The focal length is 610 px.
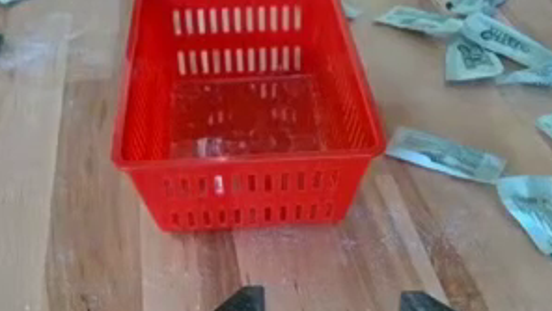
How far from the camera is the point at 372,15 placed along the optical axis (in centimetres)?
44.7

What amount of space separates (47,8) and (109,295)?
27.3cm

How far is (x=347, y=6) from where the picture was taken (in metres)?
0.46

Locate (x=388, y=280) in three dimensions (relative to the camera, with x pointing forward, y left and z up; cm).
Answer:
(26.9, -5.1, -5.7)

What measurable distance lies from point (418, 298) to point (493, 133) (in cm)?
27.0

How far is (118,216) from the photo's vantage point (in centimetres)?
30.0

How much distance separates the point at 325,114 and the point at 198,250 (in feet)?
0.38

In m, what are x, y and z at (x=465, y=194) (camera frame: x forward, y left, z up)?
(0.310, -0.098, -0.021)

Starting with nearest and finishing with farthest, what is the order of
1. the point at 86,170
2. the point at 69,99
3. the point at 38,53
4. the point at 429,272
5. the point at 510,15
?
the point at 429,272, the point at 86,170, the point at 69,99, the point at 38,53, the point at 510,15

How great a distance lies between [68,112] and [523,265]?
0.27 meters

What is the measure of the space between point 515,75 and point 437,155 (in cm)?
9.9

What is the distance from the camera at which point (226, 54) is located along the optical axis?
37.8cm

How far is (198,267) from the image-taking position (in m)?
0.28

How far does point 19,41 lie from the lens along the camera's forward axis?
42.5cm

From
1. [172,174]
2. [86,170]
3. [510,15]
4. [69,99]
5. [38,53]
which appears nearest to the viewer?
[172,174]

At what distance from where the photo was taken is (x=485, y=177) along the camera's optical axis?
315mm

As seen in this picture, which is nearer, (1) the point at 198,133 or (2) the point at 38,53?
(1) the point at 198,133

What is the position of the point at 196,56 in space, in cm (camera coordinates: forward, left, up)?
(37.6, 4.8, 5.9)

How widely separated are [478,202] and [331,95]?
3.86 inches

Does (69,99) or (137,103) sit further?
(69,99)

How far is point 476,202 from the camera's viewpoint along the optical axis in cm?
30.5

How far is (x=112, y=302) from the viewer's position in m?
0.26
